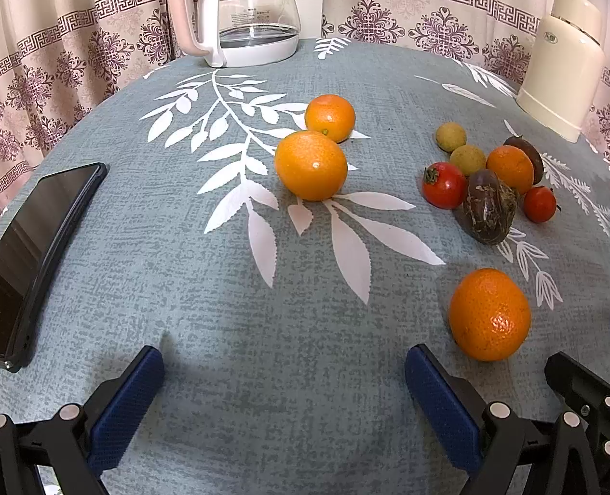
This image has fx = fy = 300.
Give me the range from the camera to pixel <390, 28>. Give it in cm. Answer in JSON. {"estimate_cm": 45.8}
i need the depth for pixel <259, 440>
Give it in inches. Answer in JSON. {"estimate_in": 3.4}
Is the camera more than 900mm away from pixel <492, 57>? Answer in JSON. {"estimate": false}
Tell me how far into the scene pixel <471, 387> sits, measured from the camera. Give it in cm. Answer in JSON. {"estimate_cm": 7.6}
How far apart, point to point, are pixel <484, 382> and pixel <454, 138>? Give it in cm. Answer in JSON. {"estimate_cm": 17.9}
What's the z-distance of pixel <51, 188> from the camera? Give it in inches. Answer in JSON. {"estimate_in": 6.5}
